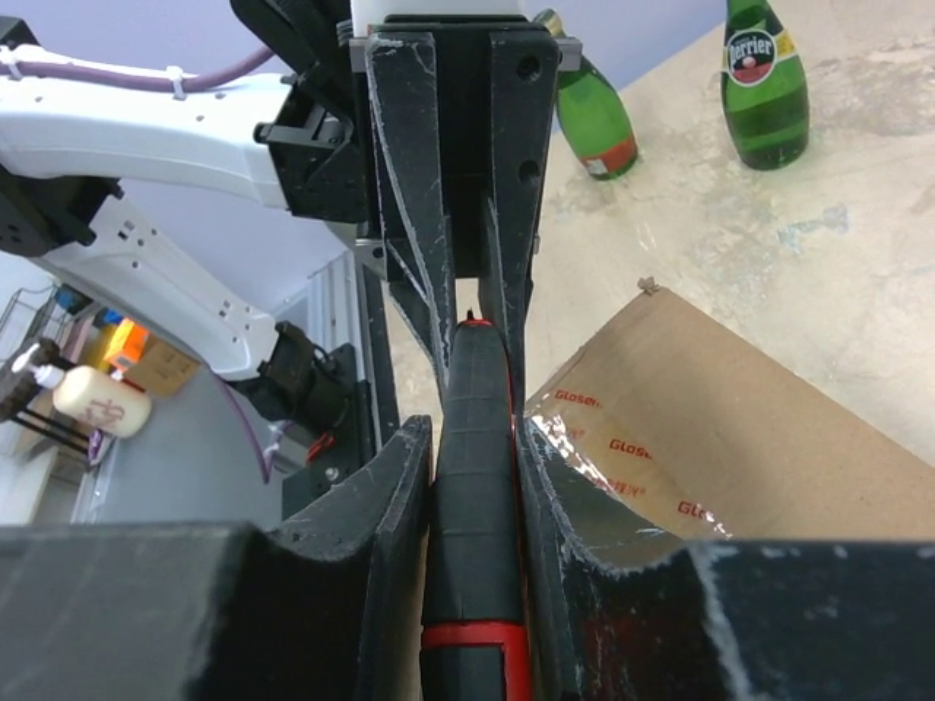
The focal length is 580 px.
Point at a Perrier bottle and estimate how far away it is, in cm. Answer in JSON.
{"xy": [763, 88], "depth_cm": 47.2}
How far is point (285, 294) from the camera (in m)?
0.904
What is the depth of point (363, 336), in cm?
75.1
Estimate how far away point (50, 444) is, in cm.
218.3
